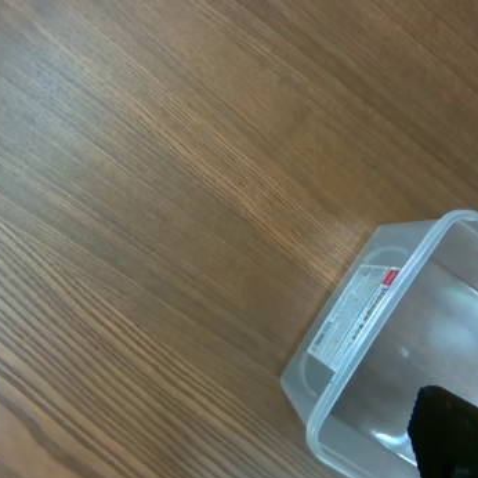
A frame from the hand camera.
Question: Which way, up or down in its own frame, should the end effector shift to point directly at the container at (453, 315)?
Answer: down

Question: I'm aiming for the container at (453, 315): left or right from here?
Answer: right

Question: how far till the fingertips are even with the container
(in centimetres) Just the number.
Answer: 25.5

